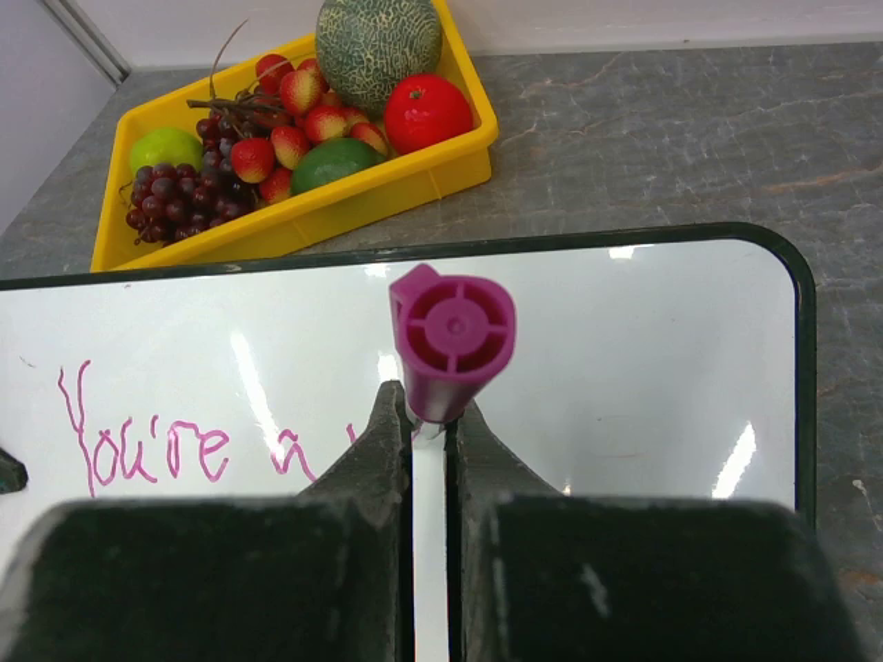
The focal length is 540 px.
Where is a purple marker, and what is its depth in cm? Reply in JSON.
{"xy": [451, 320], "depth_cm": 6.0}
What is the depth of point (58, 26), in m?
0.742
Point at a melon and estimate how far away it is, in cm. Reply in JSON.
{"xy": [373, 42], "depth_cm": 46.0}
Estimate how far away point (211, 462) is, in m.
0.245
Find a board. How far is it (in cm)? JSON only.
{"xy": [203, 382], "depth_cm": 24.2}
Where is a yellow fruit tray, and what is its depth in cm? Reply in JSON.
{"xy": [406, 182], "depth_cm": 44.7}
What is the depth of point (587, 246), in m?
0.185
